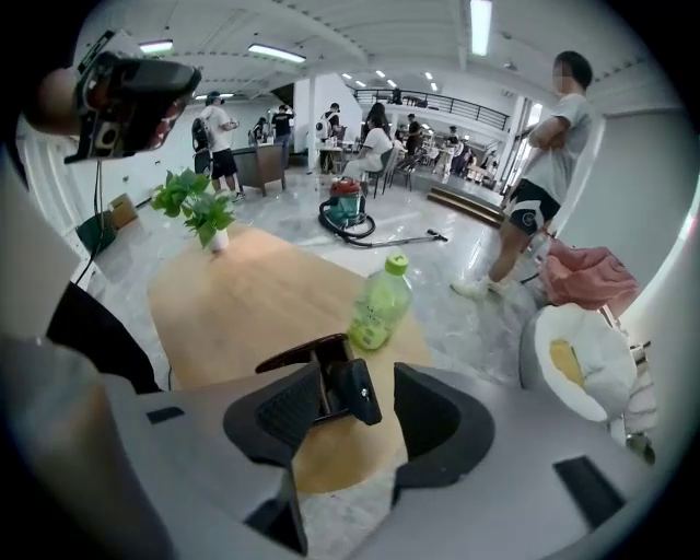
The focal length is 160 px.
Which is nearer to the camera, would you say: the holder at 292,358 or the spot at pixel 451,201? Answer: the holder at 292,358
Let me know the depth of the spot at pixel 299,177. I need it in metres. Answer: 3.194 m
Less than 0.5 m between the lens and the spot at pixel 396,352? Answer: yes
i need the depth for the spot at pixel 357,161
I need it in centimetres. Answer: 207.0 cm
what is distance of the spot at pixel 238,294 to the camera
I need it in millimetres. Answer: 392 mm
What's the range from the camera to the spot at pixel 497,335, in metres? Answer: 0.870 m
